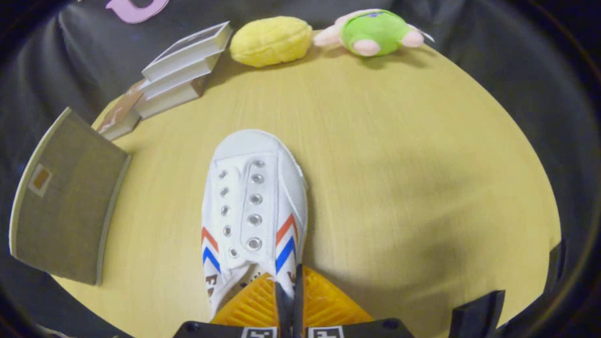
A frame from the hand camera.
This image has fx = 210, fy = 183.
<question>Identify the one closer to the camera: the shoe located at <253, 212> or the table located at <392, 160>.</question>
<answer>The shoe, by the look of it.</answer>
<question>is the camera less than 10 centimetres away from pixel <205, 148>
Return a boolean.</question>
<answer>False</answer>
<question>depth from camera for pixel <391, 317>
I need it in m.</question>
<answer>Its depth is about 0.126 metres.</answer>
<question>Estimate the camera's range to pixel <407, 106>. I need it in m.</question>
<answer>Its depth is about 0.258 metres.</answer>
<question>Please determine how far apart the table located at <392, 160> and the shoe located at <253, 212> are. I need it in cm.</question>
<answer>It comes to 15.6 centimetres.</answer>
